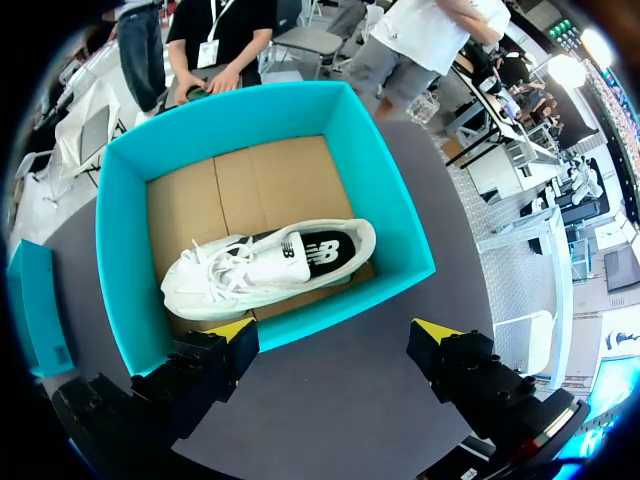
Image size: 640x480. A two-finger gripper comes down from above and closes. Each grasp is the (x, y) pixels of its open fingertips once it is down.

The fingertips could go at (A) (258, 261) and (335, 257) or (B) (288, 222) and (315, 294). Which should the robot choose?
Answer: B

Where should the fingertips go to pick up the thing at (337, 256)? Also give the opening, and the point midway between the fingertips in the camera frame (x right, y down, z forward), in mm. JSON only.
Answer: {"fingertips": [[283, 224], [308, 295]], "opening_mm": 86, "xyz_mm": [-44, 16, 236]}

